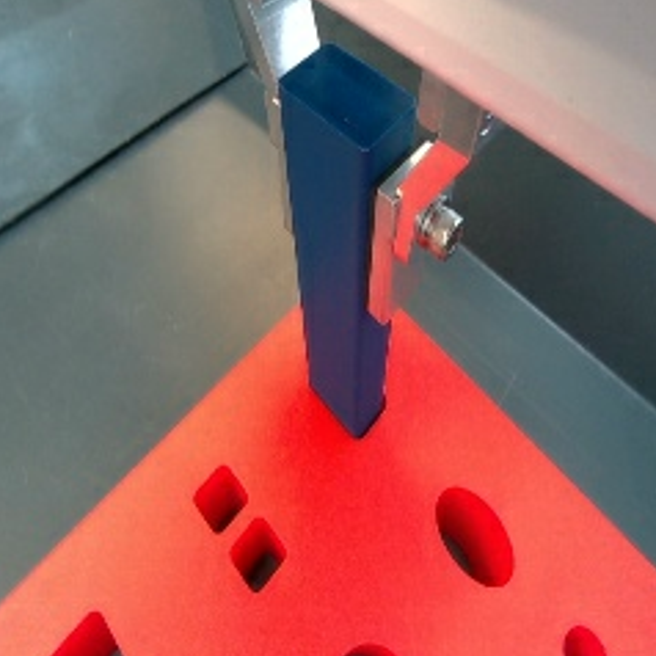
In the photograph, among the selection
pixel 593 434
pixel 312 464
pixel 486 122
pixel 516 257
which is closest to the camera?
pixel 486 122

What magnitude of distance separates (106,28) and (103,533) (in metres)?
0.301

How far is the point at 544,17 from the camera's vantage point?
0.062 meters

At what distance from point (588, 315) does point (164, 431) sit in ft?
0.905

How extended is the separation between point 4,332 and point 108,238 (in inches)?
3.14

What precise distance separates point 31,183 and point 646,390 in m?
0.439

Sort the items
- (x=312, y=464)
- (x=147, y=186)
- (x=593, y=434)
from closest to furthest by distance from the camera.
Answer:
1. (x=312, y=464)
2. (x=593, y=434)
3. (x=147, y=186)

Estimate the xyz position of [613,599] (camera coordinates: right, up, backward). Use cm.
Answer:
(12.0, -8.6, -17.8)

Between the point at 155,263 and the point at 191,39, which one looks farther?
the point at 191,39

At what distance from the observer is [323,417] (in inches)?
8.14

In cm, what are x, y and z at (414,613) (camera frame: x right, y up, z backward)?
(3.5, -8.7, -17.2)

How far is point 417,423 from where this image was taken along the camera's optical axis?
8.18 inches

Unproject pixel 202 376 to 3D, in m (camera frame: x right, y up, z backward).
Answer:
(-0.078, -0.023, -0.269)

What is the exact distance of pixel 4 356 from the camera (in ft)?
0.876

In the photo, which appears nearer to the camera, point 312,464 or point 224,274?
point 312,464

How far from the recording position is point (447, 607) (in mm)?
174

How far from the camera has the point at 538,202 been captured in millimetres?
279

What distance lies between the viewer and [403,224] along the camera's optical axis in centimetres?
11.3

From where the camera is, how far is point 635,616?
0.176m

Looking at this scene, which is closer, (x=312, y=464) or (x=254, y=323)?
(x=312, y=464)

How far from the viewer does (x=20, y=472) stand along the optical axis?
0.238 meters

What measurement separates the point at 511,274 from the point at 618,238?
68 mm

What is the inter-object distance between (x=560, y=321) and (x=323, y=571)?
217mm
